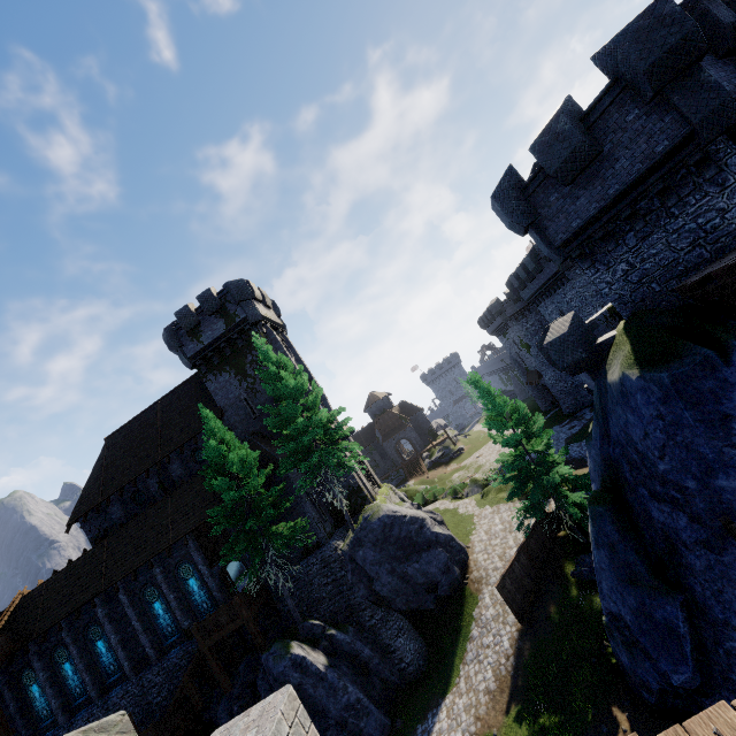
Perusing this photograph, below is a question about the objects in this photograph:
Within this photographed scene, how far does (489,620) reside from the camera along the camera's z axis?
18844 mm

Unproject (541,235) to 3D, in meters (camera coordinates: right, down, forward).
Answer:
(6.49, -4.98, 13.80)

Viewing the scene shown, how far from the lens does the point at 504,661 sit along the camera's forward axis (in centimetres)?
1658

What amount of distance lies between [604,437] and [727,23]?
12.5m

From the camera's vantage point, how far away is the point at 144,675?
24.2m

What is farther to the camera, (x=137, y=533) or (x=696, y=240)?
(x=137, y=533)

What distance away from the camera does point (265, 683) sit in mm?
21672

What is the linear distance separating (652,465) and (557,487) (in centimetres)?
979

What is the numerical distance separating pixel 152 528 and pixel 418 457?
139 ft

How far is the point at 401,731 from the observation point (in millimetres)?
17625

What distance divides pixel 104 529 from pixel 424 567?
25.6 meters

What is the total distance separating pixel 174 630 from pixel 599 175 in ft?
111

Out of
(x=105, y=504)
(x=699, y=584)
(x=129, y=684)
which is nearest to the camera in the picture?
(x=699, y=584)

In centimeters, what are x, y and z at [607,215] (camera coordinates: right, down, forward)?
(778, -495, 1195)

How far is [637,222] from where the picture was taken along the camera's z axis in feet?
38.1

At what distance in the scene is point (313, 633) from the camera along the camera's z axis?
20234 mm

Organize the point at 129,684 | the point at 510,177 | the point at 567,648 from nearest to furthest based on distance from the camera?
the point at 510,177 → the point at 567,648 → the point at 129,684

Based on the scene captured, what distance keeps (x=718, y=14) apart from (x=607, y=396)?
1095 cm

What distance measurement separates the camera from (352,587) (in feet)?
72.4

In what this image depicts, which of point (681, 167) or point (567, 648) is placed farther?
point (567, 648)

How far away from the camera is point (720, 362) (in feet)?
30.2

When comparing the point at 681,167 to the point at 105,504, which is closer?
the point at 681,167

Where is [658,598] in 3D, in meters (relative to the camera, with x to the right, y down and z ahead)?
(8.85, 7.02, 11.21)
